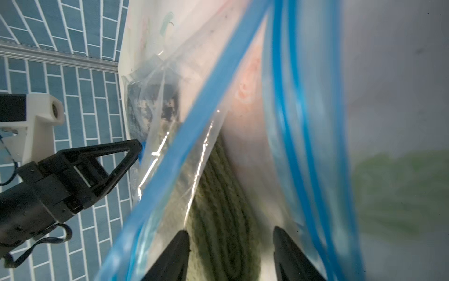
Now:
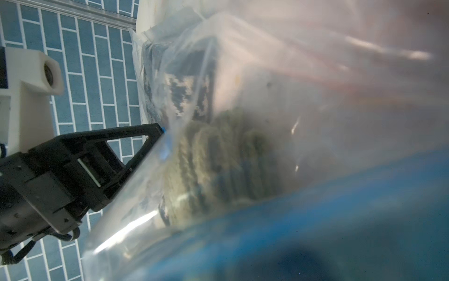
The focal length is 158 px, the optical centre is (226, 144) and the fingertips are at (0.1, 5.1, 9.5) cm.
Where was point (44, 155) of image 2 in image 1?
[49, 165]
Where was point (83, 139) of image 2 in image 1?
[78, 152]
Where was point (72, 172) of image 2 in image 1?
[69, 176]
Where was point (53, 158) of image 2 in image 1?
[55, 167]
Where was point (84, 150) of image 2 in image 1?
[79, 159]
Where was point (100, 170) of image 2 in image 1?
[91, 176]
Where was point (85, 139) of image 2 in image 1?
[80, 151]
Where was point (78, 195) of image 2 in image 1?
[73, 193]
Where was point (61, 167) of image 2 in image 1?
[61, 173]
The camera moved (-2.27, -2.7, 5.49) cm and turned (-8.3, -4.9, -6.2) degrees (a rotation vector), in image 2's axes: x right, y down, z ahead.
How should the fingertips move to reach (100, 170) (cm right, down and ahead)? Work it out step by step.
Match in image 1: (91, 176)
Lens distortion: small, but non-square pixels can throw off triangulation
Estimated depth ≈ 15.1 cm
Right of the camera ≈ -12.0 cm
Down from the camera ≈ 2.3 cm
From the fingertips = (right, down, depth) − fingertips = (-12.0, 2.3, 15.1) − (0.1, 5.1, 9.5) = (-12.1, -2.8, 5.6) cm
Between the fingers? no
